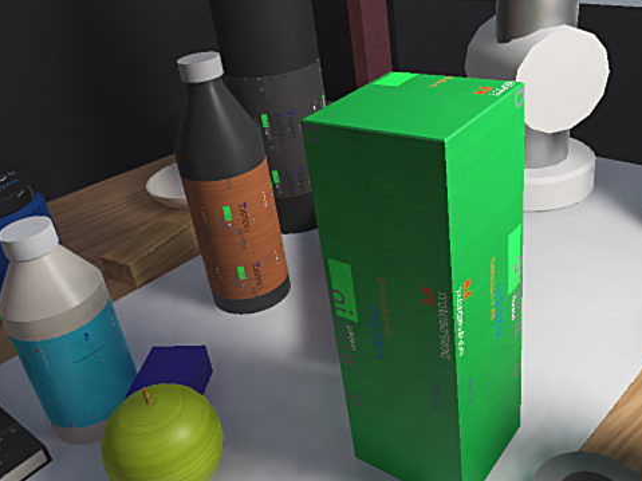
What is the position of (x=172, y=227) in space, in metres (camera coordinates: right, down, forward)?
(-0.143, -0.013, 0.632)

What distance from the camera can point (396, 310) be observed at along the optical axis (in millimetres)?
302

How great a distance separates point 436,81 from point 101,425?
0.983 feet

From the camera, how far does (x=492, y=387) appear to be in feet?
1.104

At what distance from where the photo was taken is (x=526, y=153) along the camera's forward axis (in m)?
0.598

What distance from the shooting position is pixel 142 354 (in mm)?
502

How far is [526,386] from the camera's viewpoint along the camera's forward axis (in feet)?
1.365

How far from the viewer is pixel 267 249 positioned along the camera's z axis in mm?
510

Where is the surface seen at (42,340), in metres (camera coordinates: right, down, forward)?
(-0.163, 0.059, 0.386)

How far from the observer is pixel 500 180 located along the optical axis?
0.943 ft

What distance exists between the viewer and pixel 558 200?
0.593m

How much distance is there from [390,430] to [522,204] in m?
0.138
